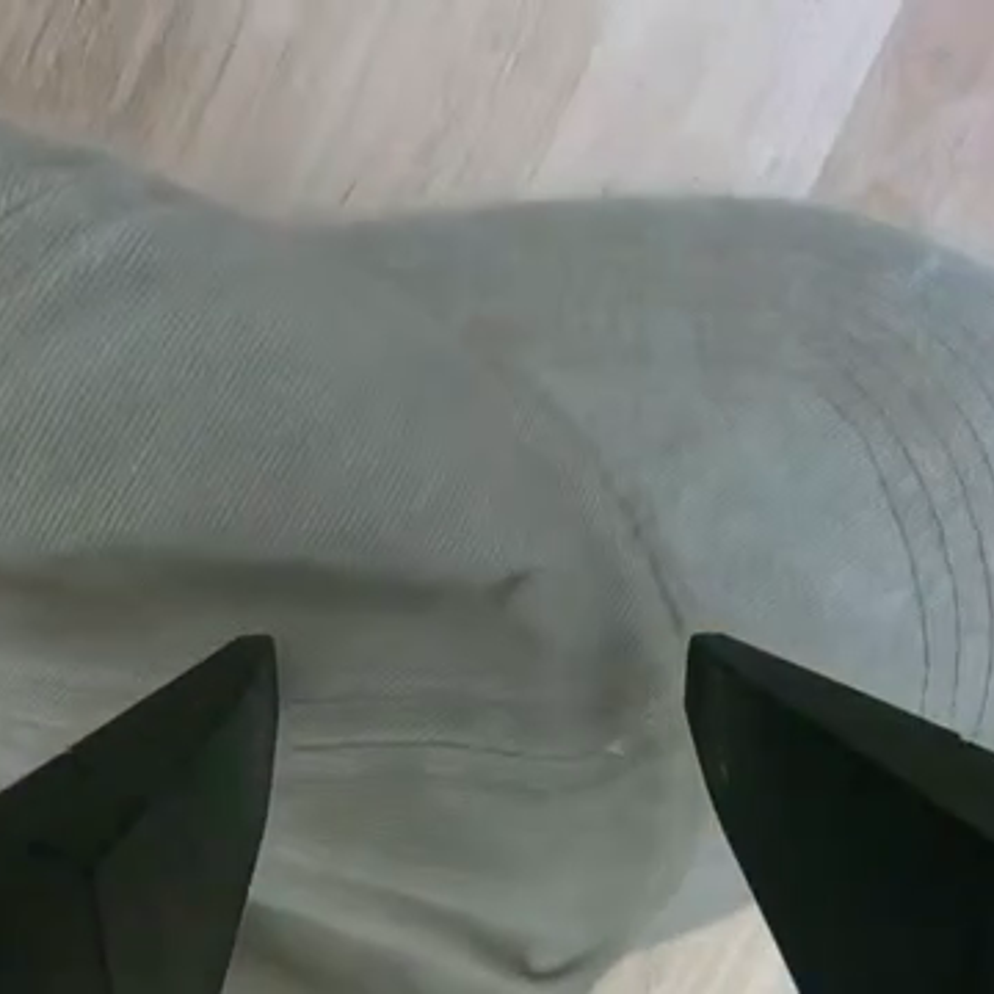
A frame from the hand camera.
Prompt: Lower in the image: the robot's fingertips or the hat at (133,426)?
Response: The robot's fingertips.

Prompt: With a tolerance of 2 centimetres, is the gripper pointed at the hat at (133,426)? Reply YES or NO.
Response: NO.

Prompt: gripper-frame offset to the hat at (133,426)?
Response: 4.6 centimetres left, then 2.3 centimetres up, then 2.5 centimetres forward.

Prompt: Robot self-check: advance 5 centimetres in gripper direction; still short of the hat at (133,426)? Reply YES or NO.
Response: NO.

